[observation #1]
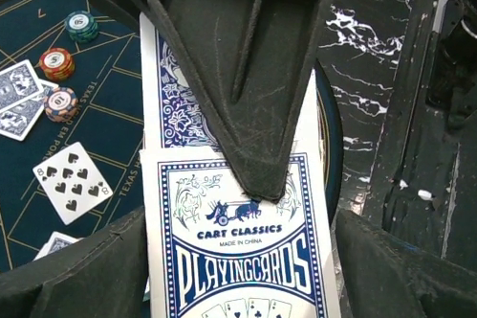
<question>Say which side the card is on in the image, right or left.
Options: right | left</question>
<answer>left</answer>
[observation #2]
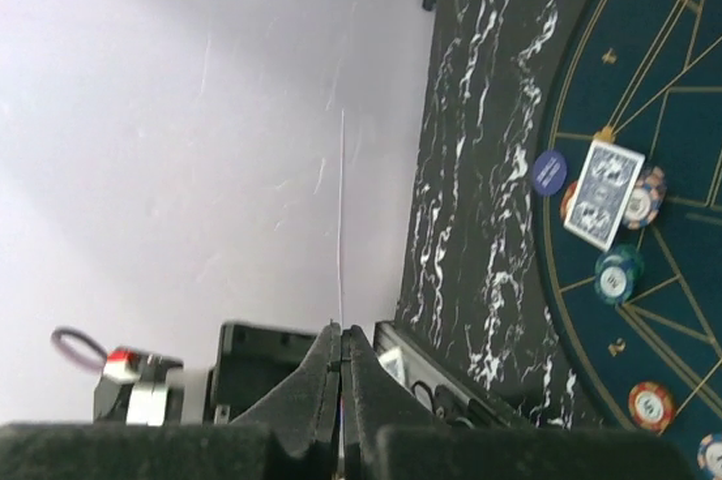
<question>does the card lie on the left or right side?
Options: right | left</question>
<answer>right</answer>
